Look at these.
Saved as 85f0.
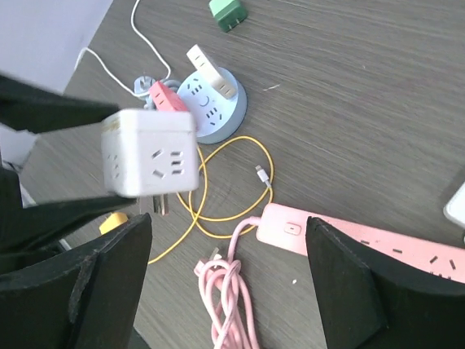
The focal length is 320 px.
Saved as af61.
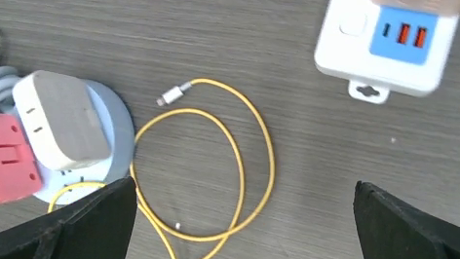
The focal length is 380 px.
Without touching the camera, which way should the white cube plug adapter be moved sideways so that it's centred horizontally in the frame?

right

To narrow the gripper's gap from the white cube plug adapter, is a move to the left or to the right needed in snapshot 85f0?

left

